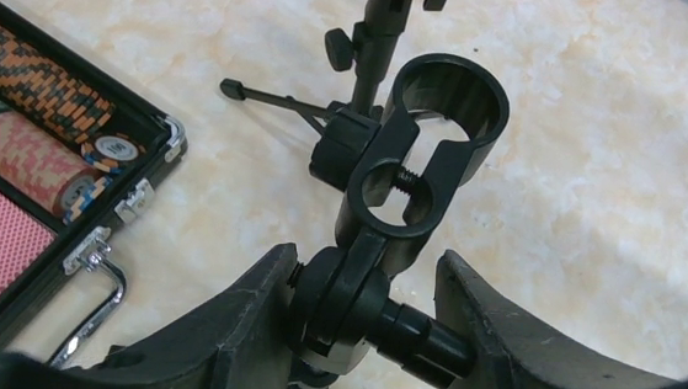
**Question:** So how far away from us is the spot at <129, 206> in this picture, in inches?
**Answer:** 13.6 inches

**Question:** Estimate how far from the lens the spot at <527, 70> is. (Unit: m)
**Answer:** 0.476 metres

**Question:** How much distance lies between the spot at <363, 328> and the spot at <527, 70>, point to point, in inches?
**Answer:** 17.1 inches

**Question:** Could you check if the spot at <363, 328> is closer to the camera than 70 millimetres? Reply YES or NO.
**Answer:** NO

